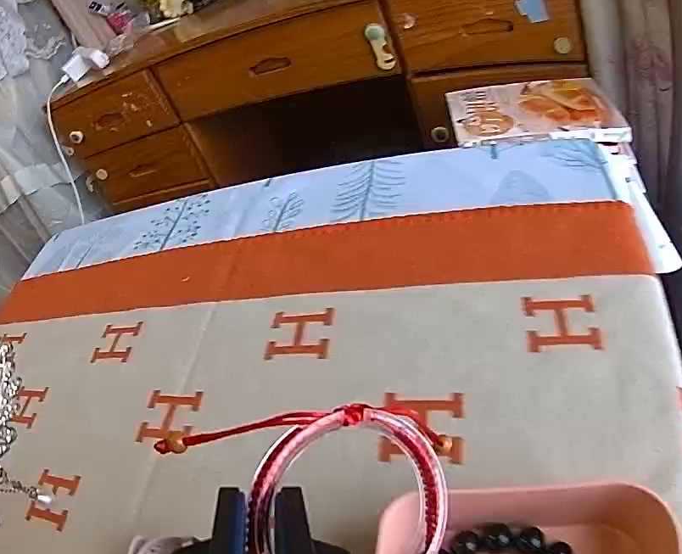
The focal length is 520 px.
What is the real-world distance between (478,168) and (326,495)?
30.5cm

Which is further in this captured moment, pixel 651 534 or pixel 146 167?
pixel 146 167

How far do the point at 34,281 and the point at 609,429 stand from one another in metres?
0.612

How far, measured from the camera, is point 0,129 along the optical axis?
1.101m

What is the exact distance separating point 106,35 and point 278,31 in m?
0.699

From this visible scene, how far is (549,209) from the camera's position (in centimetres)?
37.3

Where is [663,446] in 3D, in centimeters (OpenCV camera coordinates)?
(17.2, 7.8, 22.2)

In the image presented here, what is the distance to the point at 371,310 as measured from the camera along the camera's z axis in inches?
13.84

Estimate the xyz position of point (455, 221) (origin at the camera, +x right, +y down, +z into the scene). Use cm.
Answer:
(8.8, -4.4, 39.2)

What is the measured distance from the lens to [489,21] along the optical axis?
79.9 centimetres

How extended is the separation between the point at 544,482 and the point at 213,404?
0.707ft

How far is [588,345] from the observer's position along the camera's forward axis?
0.281 meters

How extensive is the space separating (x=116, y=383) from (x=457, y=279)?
27.1cm

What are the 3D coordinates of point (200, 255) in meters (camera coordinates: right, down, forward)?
(-0.127, -0.021, 0.463)

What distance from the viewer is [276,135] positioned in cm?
121.4

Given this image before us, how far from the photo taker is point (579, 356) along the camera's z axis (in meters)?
0.277

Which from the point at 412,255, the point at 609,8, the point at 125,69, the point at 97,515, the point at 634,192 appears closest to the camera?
the point at 97,515

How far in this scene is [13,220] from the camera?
4.074ft

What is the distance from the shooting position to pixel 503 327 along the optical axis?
1.017 ft

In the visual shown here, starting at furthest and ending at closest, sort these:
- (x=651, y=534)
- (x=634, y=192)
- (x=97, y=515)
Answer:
(x=634, y=192) > (x=97, y=515) > (x=651, y=534)

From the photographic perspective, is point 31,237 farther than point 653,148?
Yes

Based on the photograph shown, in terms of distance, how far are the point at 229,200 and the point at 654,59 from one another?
2.469ft

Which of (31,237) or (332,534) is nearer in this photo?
(332,534)
